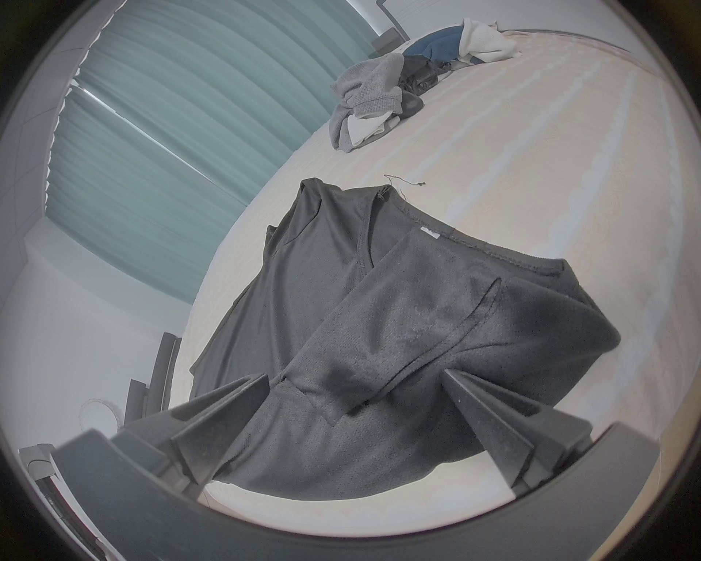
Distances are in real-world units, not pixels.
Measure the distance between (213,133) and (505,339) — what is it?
1778 mm

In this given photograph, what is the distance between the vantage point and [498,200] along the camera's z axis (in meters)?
0.113

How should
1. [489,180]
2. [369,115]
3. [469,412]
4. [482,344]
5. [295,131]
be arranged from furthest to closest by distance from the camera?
[295,131] → [369,115] → [489,180] → [482,344] → [469,412]

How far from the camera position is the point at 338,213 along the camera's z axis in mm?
226

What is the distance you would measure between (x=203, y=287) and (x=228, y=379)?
2.996 feet

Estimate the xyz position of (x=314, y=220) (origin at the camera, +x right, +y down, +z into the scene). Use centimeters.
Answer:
(-5.2, -9.0, 27.3)

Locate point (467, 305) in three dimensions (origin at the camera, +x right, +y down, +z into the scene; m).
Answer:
(0.070, 0.015, 0.102)

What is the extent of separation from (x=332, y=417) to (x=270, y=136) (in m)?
1.640

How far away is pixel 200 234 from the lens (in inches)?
58.43

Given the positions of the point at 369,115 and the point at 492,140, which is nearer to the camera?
the point at 492,140

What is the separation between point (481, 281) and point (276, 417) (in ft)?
0.671

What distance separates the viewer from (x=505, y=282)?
0.091m

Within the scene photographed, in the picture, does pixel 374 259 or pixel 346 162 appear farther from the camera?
pixel 346 162

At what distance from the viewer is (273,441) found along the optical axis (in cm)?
14.1

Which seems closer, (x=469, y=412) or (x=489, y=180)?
(x=469, y=412)

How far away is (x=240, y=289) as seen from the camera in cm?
37.3

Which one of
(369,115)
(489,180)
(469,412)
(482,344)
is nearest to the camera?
(469,412)

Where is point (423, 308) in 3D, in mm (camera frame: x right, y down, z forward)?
(48, 18, 119)

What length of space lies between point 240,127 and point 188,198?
74.4 cm

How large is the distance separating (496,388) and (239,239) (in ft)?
2.740

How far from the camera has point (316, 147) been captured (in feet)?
2.001

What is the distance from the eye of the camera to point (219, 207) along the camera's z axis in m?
1.373

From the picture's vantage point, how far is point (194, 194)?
1224 mm
